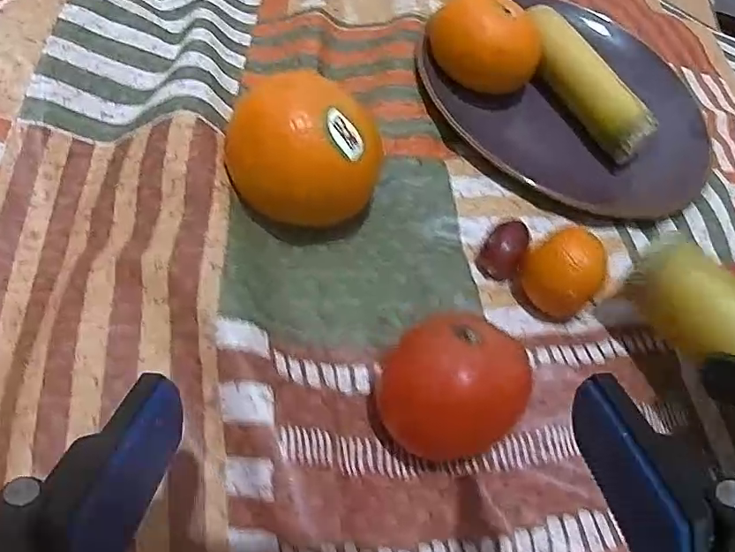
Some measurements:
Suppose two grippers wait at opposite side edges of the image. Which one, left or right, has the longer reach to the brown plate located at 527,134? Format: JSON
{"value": "left"}

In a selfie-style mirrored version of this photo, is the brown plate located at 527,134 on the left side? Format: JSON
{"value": "yes"}

